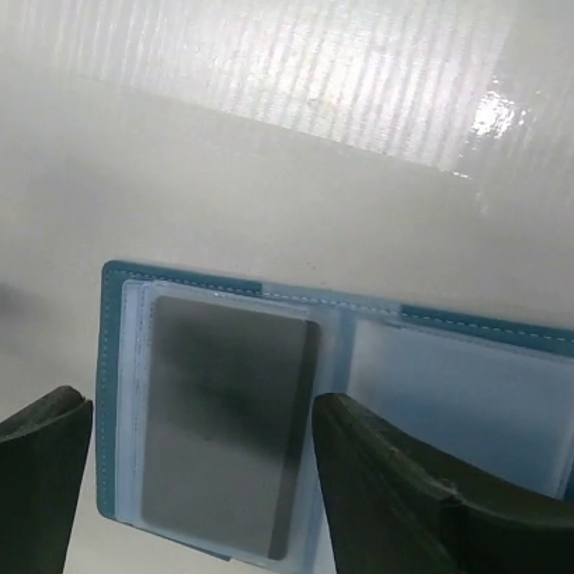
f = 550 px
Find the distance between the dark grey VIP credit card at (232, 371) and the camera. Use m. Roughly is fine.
0.18 meters
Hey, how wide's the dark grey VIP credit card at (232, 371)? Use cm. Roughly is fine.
6 centimeters
